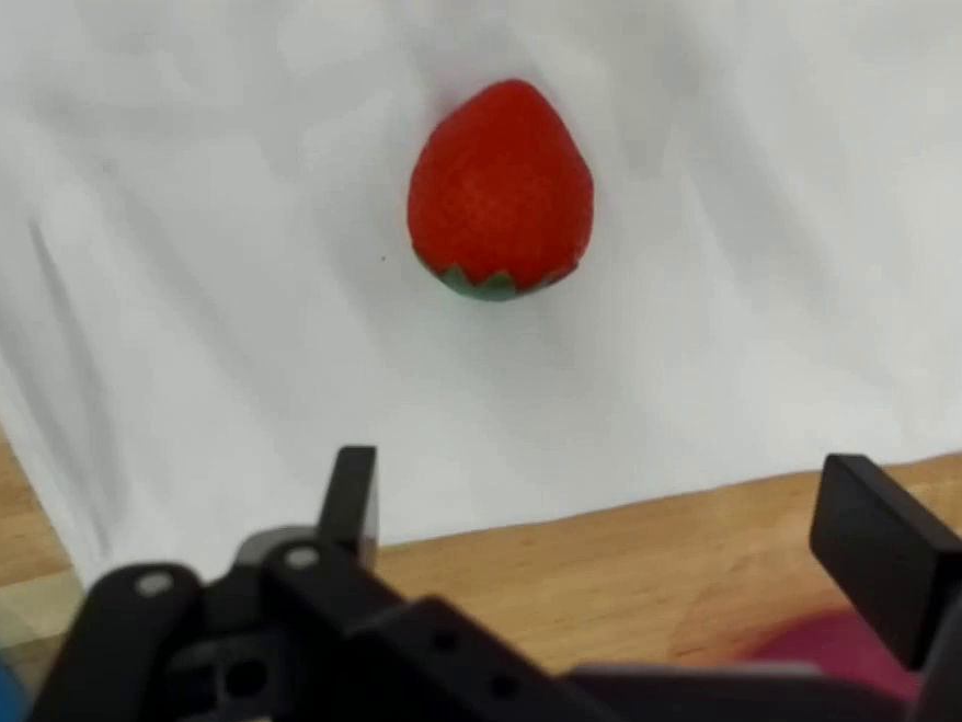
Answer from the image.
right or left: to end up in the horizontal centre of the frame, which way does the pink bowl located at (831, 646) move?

Left

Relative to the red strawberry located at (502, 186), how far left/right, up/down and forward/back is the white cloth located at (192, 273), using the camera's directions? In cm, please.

8.3 centimeters left, 1.3 centimeters down, 4.3 centimeters forward

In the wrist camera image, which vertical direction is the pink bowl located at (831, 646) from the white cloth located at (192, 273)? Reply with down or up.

Down

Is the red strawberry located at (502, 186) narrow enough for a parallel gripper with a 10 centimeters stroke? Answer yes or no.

Yes

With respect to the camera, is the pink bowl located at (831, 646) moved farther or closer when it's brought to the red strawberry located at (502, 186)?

Closer

